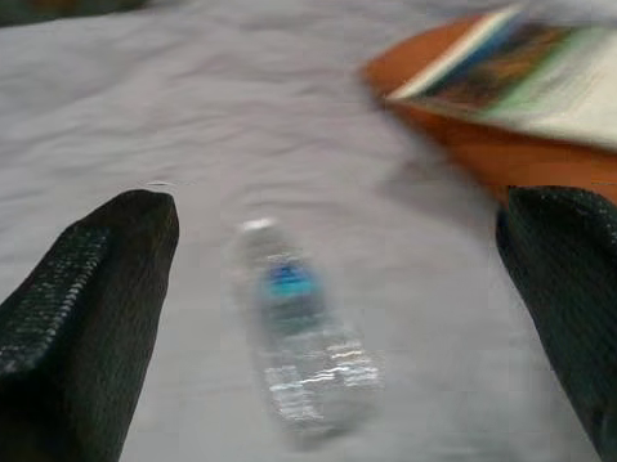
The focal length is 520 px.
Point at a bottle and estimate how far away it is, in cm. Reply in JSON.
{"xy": [299, 339], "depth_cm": 41.4}
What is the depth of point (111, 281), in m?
0.070
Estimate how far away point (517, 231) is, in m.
0.097
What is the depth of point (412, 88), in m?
0.530
